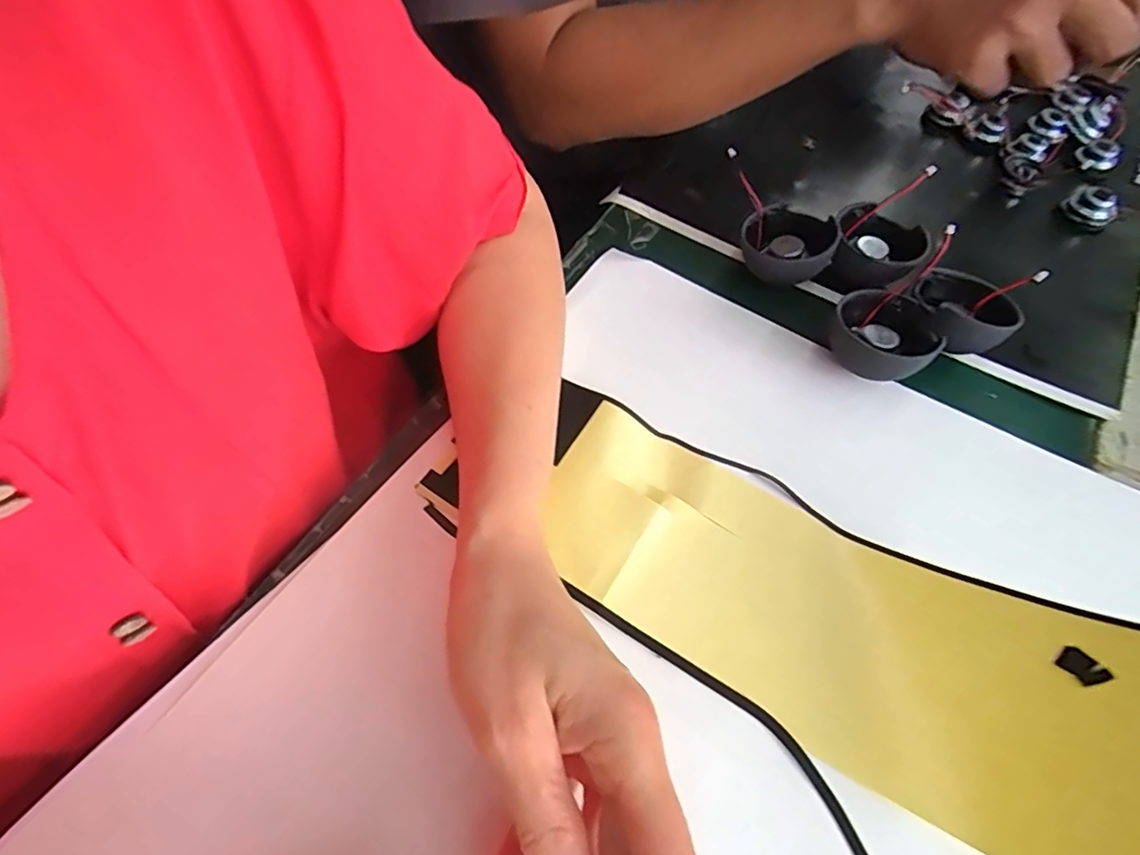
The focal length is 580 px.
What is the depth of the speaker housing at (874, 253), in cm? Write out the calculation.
Endpoints: (839, 216), (929, 257)
True size ≈ 6.8 cm
Size in the image = √((929 − 839)² + (257 − 216)²) = 99 px
Distance = focal length × true size / size in the image = 580 × 6.8 / 99 = 39.8 cm
